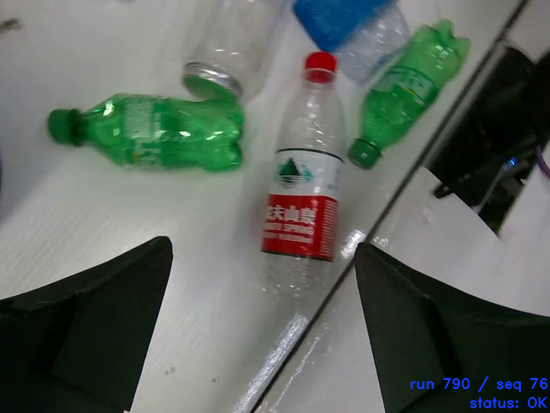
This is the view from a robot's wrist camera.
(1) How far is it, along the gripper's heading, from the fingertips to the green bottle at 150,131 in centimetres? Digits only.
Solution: 13
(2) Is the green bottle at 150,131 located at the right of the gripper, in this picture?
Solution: no
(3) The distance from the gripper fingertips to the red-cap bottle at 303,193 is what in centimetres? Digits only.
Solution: 13
